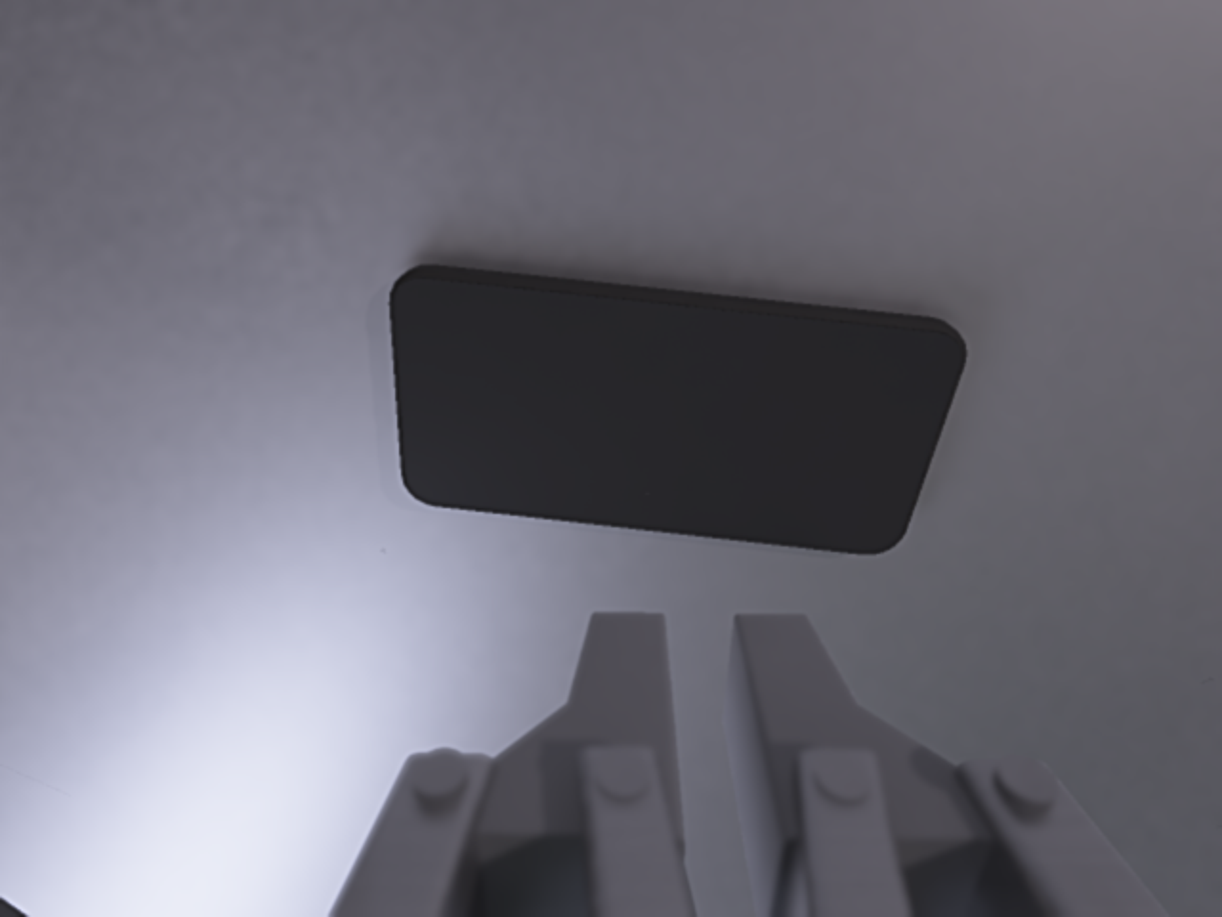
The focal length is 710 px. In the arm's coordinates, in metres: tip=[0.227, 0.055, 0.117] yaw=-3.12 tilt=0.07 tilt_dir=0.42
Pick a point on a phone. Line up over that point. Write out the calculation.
Phone: at (667, 407)
Spot straight below the gripper: (682, 341)
Gap right in the image: about -0.003 m
Gap up in the image: about -0.019 m
Image right, in the arm's axes = (cos(yaw), sin(yaw)) = (cos(-3.12), sin(-3.12)) = (-1.000, -0.022)
Image up, in the arm's axes = (-sin(yaw), cos(yaw)) = (0.022, -1.000)
Move = gap right * image right + gap up * image up = -0.003 * (-1.000, -0.022) + (-0.019) * (0.022, -1.000) = (0.003, 0.019) m
New position = tip + move = (0.227, 0.055) + (0.003, 0.019) = (0.230, 0.074) m
Distance to move = sqrt(0.003^2 + 0.019^2) = 0.019 m
Lined up already (within 0.02 m)? 0.019 < 0.02, so yes
